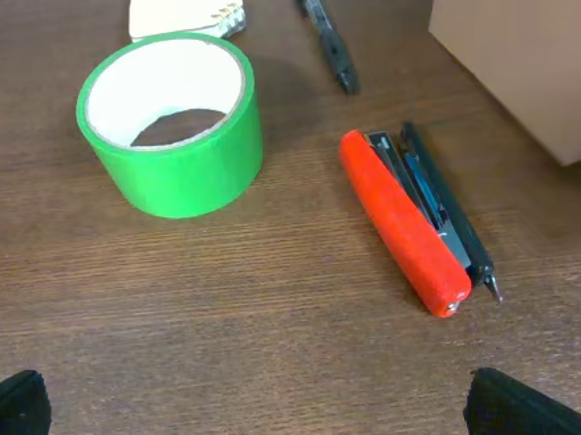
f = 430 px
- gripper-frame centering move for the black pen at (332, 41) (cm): right 4.5, up 6.5
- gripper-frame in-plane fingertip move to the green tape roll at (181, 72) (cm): left 4.8, up 5.0
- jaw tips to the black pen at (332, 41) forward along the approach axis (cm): 24.1
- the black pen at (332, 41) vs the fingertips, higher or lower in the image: higher
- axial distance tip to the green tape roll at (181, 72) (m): 0.193
